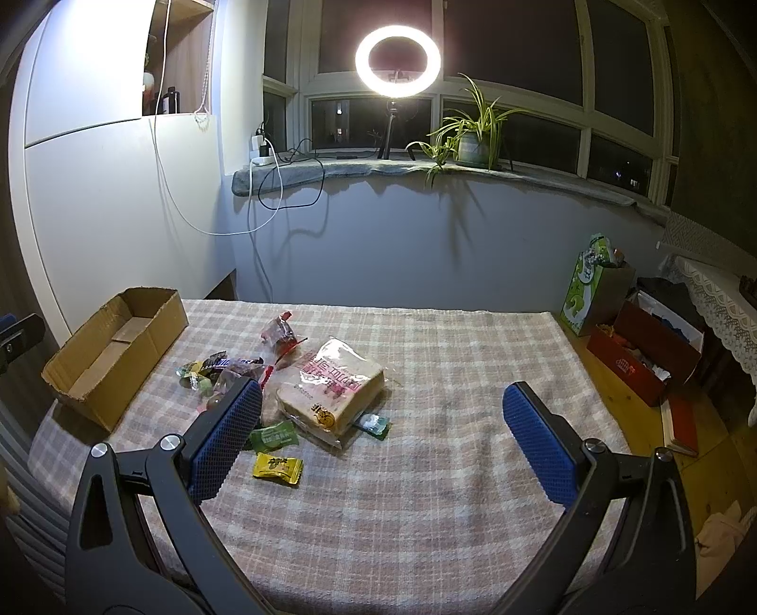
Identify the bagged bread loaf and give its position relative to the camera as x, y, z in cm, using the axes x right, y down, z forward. (-4.9, 8.5, 28.5)
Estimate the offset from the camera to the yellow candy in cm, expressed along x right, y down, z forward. (-8.3, 15.2, 22.1)
